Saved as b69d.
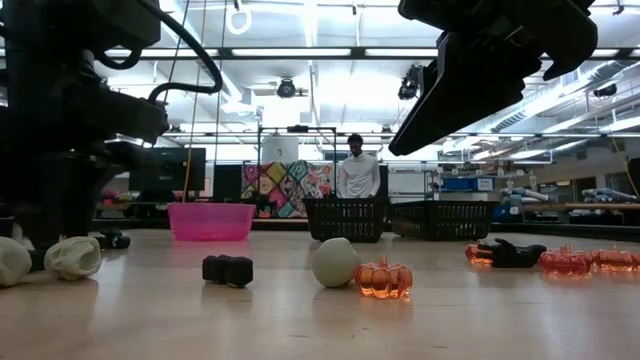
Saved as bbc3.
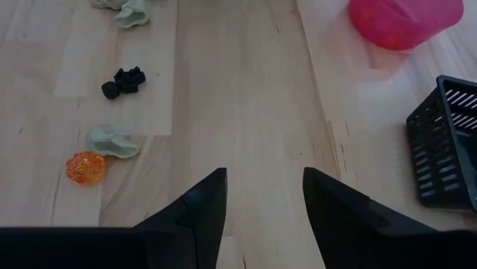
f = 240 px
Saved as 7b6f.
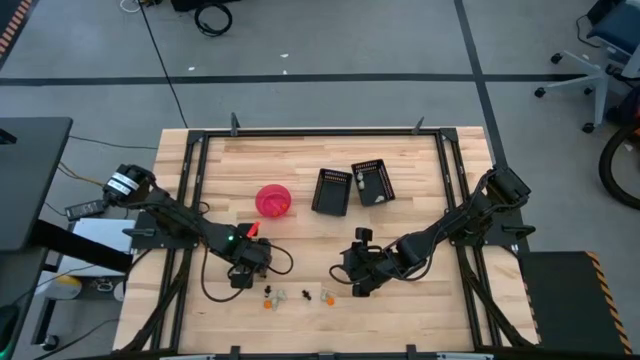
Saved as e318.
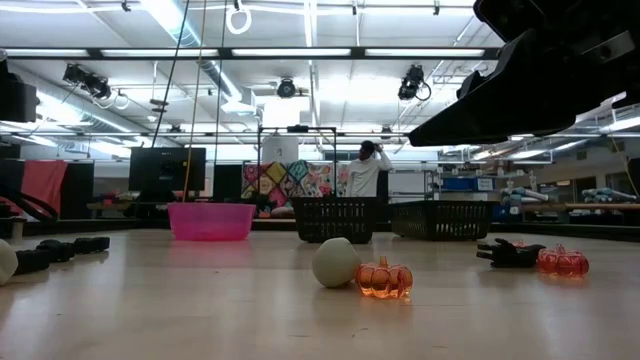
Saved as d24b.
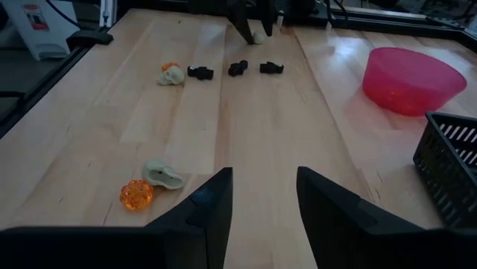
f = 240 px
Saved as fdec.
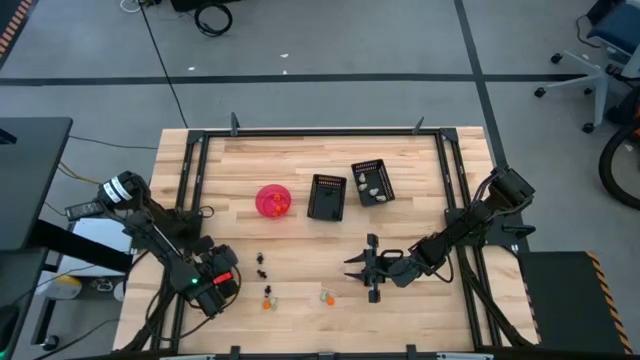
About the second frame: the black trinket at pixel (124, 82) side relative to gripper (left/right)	Left
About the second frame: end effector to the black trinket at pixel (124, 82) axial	10.5 centimeters
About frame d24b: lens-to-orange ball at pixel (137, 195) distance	18.4 centimeters
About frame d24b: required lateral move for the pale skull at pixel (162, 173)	Left
